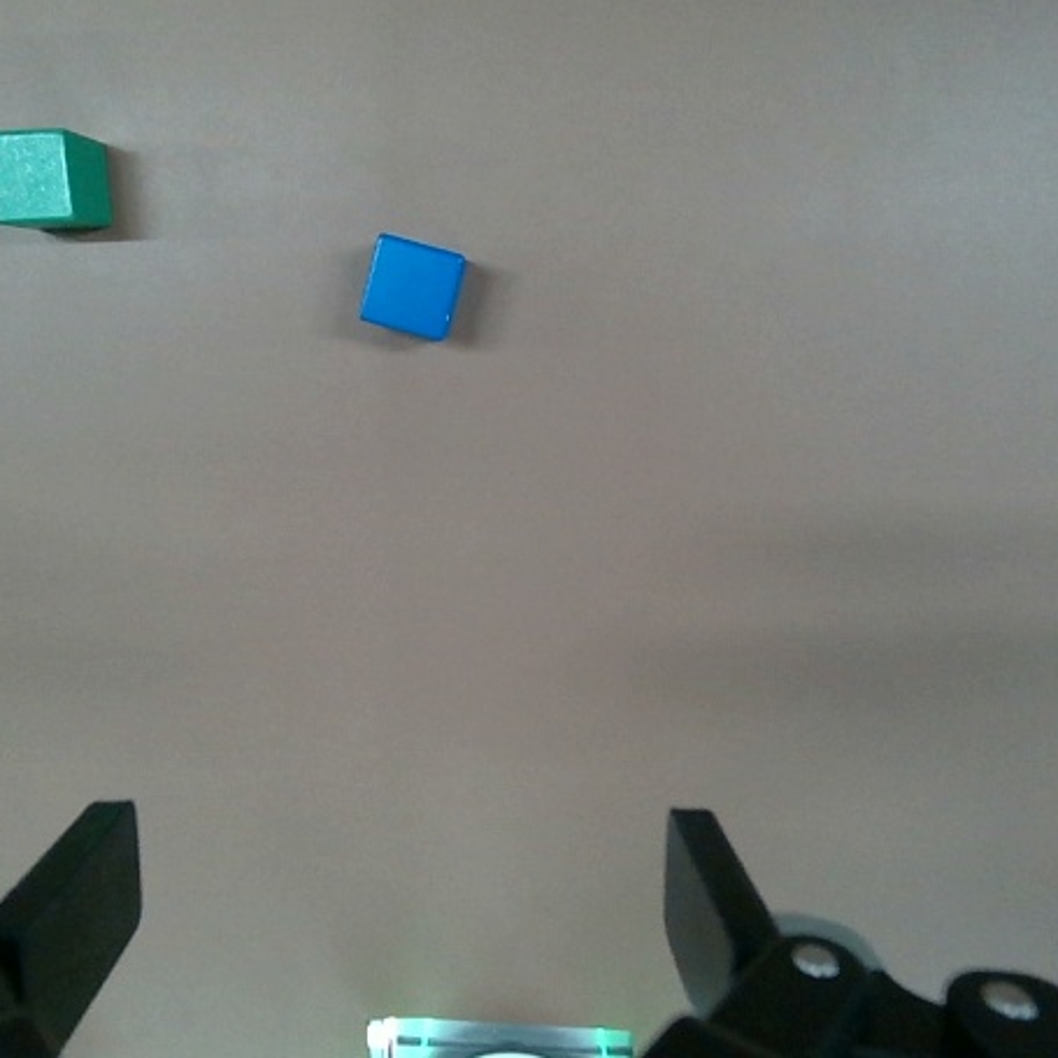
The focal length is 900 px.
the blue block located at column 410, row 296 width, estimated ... 4.9 centimetres
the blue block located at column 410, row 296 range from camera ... 48.7 centimetres
